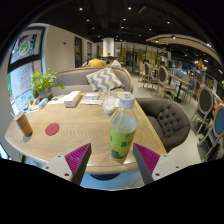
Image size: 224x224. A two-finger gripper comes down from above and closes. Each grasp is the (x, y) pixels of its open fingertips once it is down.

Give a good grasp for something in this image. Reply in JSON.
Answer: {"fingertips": [[112, 112], [137, 109]]}

